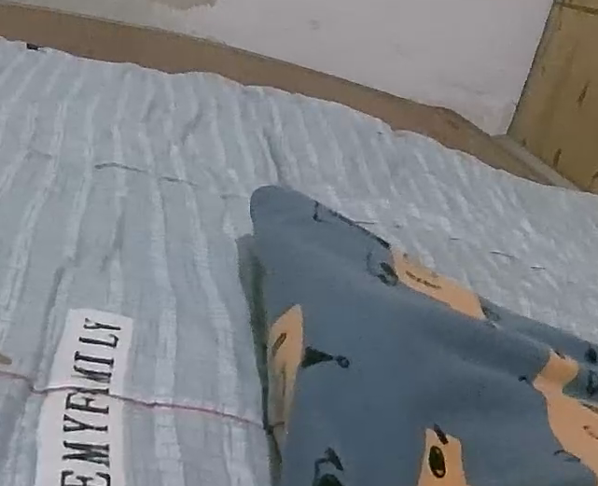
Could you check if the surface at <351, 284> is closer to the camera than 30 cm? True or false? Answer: True.
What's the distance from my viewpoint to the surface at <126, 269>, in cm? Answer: I'd say 25.7 cm.
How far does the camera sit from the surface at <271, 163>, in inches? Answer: Looks like 17.9 in.
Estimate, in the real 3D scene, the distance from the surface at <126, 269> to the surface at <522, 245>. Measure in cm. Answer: About 31.6 cm, straight-line.
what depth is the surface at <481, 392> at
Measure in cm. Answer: It's 19.9 cm away.
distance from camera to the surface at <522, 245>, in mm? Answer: The depth is 478 mm.
